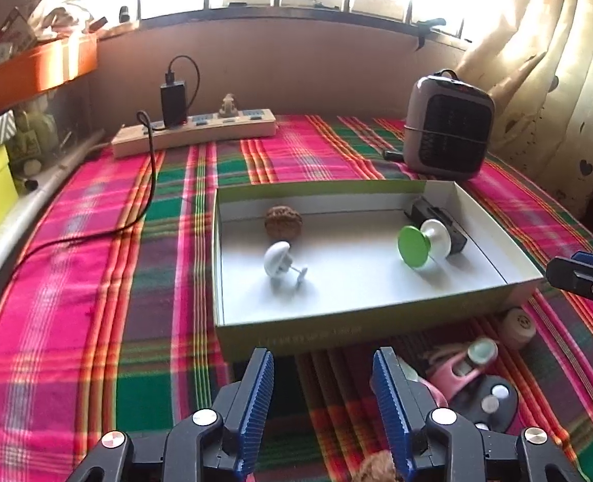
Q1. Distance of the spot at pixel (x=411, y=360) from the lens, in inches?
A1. 6.9 in

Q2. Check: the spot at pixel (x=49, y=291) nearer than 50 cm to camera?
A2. Yes

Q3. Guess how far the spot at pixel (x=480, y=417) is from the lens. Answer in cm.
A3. 12.8 cm

